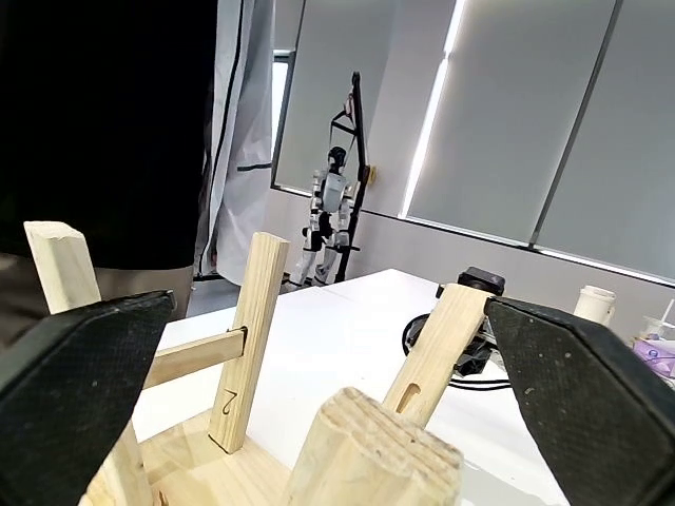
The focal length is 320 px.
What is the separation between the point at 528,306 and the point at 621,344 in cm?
2.1

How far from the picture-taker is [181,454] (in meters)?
0.30

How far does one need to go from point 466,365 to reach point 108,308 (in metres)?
0.27

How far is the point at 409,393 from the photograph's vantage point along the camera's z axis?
0.26 m

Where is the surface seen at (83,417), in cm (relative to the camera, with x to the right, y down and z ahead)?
(-4.9, 2.8, 6.2)

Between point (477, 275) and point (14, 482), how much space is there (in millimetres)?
314

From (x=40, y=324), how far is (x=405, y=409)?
0.815 ft

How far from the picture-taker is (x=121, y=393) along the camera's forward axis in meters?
0.07

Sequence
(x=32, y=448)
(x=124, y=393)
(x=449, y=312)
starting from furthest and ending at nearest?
1. (x=449, y=312)
2. (x=124, y=393)
3. (x=32, y=448)

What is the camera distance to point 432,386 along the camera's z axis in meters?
0.25

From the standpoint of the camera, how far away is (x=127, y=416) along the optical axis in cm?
7.8

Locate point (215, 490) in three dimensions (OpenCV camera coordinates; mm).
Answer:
(-103, 182, 272)

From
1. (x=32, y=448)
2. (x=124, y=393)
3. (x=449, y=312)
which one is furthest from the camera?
(x=449, y=312)

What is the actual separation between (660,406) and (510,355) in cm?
3.6

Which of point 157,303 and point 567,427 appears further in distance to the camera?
point 157,303

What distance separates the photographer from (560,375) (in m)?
0.07

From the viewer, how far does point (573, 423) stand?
0.06 metres

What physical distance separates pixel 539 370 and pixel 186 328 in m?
0.63

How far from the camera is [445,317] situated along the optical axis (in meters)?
0.26

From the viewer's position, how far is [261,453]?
1.070 ft

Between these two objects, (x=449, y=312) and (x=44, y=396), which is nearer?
(x=44, y=396)

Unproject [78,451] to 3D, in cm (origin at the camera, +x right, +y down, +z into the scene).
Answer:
(-4.9, 3.4, 6.1)
